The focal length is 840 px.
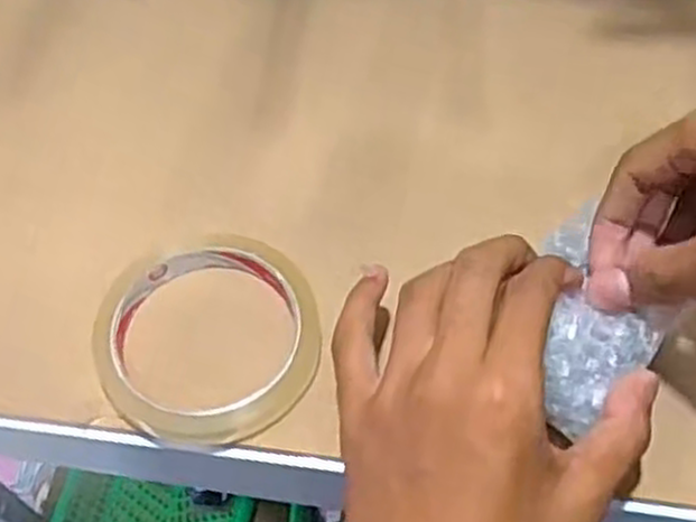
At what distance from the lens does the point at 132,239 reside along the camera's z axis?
1.275 ft

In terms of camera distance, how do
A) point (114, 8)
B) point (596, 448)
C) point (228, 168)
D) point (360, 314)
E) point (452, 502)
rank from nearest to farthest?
1. point (452, 502)
2. point (596, 448)
3. point (360, 314)
4. point (228, 168)
5. point (114, 8)

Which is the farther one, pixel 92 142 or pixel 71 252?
pixel 92 142

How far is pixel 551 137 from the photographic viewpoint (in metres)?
0.425

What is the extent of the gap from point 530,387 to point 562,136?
190 mm

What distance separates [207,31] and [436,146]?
0.146m

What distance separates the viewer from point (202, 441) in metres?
0.346

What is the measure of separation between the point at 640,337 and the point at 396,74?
0.194 metres

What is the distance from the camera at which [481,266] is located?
0.299m

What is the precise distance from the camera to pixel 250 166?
1.386ft

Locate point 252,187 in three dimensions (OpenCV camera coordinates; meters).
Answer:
(-0.047, -0.036, 0.416)

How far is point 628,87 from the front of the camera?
0.437 m

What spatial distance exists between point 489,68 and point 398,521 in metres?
0.258

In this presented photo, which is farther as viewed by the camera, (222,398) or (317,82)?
(317,82)

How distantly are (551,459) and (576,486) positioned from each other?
15 mm

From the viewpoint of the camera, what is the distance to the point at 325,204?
414 millimetres

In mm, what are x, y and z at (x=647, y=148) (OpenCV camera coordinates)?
(112, -42, 323)

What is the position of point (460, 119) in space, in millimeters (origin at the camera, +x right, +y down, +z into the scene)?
(57, -72, 432)

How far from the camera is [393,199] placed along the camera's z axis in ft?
1.362

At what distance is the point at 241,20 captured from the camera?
0.469 metres

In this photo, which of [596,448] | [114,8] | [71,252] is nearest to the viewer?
[596,448]

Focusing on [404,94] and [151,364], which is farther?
[404,94]

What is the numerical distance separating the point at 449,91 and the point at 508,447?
8.96 inches
